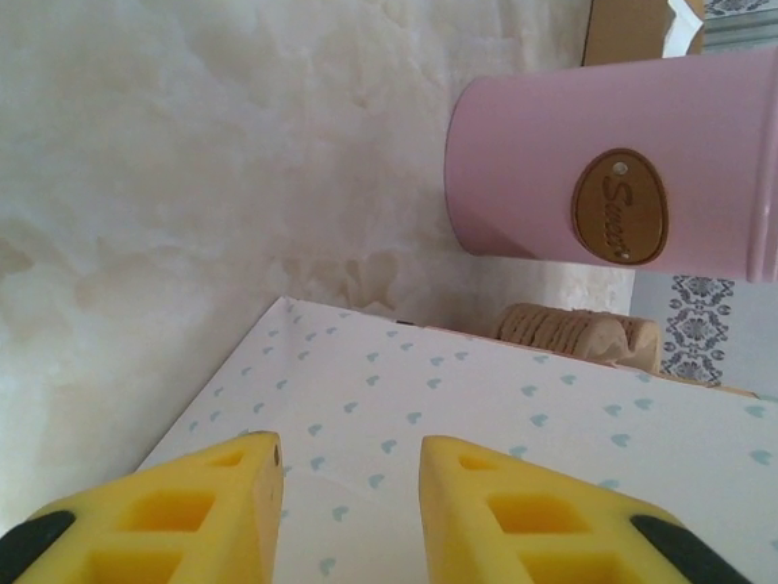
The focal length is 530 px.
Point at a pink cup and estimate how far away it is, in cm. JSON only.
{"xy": [685, 196], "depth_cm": 21.4}
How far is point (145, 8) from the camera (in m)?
0.14
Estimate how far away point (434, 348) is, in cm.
13.9
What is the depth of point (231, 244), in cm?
17.6
